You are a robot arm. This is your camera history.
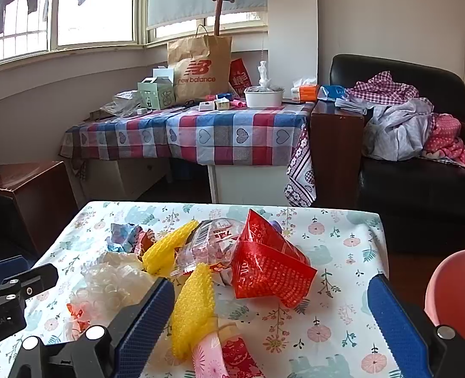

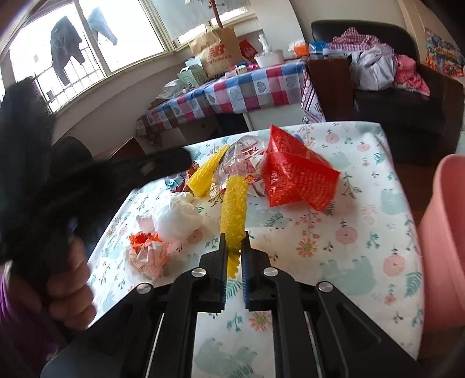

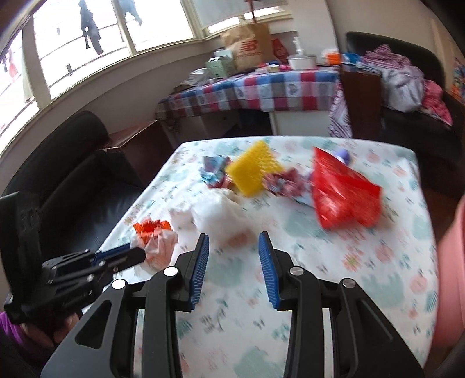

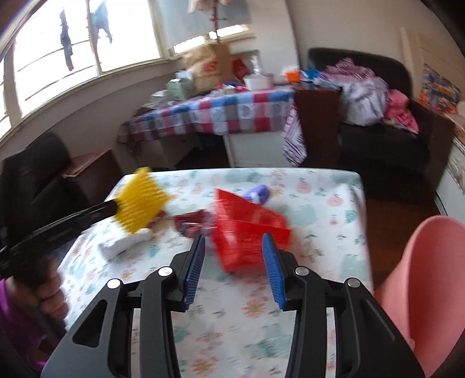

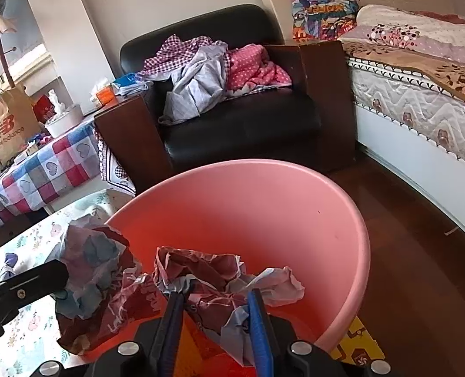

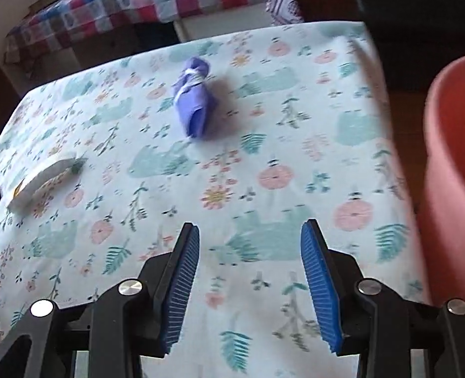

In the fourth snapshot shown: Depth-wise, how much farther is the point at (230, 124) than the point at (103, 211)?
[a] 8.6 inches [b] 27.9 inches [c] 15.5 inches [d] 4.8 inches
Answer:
[b]
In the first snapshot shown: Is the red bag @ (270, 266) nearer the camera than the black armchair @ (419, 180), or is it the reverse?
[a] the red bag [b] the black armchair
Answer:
[a]
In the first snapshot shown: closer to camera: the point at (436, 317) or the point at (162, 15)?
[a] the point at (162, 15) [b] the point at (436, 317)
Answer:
[b]
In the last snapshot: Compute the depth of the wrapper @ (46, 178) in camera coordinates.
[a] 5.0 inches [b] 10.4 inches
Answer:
[b]
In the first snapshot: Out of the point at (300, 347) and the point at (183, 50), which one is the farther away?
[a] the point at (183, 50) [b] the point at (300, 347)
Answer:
[a]
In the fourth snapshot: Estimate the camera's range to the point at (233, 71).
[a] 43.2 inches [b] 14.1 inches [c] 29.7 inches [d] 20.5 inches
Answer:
[a]
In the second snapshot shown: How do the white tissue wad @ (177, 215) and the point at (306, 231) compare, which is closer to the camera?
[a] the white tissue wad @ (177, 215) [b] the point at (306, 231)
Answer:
[b]
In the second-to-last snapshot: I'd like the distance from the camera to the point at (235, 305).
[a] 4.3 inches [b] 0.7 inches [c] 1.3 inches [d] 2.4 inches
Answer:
[a]
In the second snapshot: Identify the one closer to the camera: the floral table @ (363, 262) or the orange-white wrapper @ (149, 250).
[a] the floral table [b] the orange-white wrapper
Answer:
[a]
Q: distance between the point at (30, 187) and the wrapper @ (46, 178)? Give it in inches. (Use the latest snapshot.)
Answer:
0.8 inches.
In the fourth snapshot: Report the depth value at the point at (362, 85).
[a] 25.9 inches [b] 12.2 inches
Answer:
[a]
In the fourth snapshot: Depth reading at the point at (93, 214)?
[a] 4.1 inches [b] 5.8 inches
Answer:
[b]
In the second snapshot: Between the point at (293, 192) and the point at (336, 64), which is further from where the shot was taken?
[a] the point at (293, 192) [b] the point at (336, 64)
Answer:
[b]
